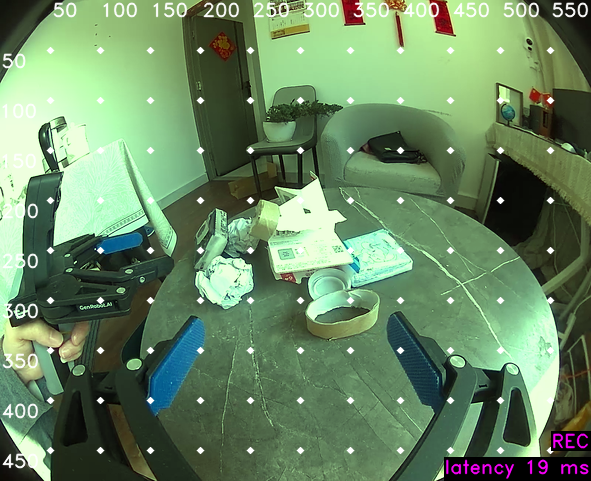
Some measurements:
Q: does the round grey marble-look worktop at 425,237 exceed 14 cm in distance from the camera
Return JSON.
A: {"result": true}
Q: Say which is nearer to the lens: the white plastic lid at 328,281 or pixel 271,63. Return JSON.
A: {"result": "white plastic lid at 328,281"}
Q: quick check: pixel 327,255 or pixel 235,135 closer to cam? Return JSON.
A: {"result": "pixel 327,255"}
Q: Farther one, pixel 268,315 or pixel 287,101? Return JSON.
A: {"result": "pixel 287,101"}
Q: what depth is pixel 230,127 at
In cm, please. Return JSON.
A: {"result_cm": 230.6}
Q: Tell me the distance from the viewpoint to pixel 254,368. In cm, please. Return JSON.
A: {"result_cm": 15.7}
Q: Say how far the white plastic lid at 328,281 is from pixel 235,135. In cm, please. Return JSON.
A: {"result_cm": 269.6}
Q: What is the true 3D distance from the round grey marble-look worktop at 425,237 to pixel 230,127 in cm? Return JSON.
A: {"result_cm": 263.8}
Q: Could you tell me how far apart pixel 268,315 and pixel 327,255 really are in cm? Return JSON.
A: {"result_cm": 7.8}
